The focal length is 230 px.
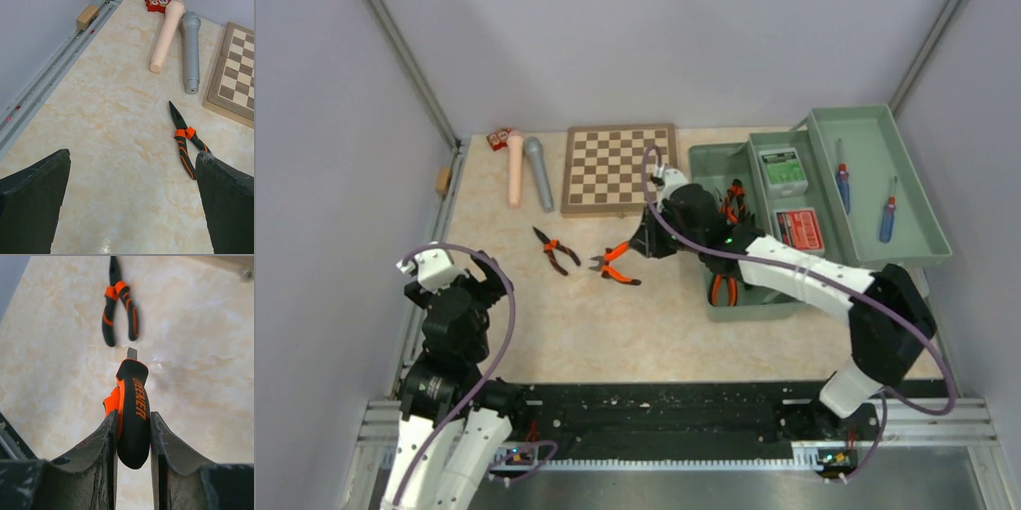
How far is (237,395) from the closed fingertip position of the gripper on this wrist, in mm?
170

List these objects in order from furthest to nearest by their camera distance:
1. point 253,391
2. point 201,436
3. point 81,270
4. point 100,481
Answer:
point 81,270
point 201,436
point 253,391
point 100,481

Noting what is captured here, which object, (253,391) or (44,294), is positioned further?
(44,294)

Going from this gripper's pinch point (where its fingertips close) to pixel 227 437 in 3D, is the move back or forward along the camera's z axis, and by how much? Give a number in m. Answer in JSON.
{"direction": "forward", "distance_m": 0.115}

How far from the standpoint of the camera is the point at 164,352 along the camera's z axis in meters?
0.32

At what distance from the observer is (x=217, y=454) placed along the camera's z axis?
268mm

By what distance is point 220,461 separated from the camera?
26.6cm

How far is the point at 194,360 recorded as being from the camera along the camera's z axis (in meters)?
0.29

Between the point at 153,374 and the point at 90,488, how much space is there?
0.27 m

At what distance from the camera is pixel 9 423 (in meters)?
0.48

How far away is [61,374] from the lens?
16.33 inches

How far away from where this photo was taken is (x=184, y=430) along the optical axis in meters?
0.29

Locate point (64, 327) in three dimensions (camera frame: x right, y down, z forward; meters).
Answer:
(-0.112, -0.101, 0.423)

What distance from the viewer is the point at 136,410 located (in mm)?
137

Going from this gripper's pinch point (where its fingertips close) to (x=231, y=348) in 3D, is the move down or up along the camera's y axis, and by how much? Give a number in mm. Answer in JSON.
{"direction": "up", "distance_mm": 63}

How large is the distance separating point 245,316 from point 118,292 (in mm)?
186

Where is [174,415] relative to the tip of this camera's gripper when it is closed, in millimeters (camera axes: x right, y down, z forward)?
(57, 22, 152)

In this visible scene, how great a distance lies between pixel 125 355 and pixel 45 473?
1.036ft

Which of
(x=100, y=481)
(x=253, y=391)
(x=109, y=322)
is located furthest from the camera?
(x=109, y=322)

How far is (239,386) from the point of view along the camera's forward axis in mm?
263

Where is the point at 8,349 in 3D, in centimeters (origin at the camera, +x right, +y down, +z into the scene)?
(-25.3, -7.2, 50.3)

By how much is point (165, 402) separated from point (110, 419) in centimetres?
19.3

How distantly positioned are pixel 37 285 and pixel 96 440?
471 millimetres

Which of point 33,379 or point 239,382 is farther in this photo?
point 33,379

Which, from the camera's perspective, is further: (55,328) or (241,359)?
(55,328)

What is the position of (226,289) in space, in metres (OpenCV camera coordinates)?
(0.126, -0.119, 0.282)

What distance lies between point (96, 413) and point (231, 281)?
26.8cm
